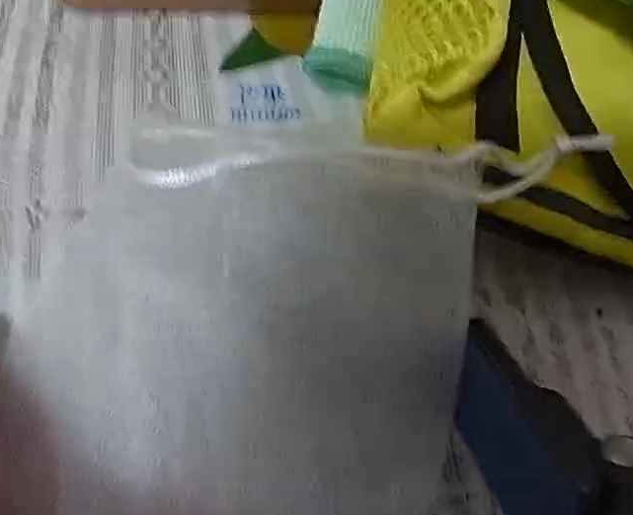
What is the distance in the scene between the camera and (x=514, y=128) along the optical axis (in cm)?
11.8

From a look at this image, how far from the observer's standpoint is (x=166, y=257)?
0.121 meters

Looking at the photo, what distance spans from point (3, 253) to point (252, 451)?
6.5 cm

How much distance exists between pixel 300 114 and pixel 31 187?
2.58 inches

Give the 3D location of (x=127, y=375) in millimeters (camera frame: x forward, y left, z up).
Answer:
(111, 35, -23)

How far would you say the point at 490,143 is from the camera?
4.59 inches

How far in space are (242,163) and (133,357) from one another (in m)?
0.047

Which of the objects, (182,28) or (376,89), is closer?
(376,89)

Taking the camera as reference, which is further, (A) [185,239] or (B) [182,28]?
(B) [182,28]

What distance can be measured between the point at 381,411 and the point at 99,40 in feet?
0.378

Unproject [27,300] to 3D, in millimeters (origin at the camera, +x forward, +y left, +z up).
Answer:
(113, 58, -10)

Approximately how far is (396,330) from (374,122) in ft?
0.133

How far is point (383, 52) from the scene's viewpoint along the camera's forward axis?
123 mm

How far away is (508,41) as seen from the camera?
121 mm

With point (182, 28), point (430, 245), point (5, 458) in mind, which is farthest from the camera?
point (182, 28)

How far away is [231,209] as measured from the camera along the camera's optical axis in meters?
0.124

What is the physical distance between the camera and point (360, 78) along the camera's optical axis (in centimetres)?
13.9

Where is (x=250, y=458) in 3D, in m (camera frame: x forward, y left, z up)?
(0.109, 0.011, -0.038)

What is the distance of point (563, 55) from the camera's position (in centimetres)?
12.2

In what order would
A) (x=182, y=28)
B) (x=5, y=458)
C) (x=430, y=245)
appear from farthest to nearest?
(x=182, y=28), (x=430, y=245), (x=5, y=458)

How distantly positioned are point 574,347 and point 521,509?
0.055 metres

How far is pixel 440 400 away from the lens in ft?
0.377
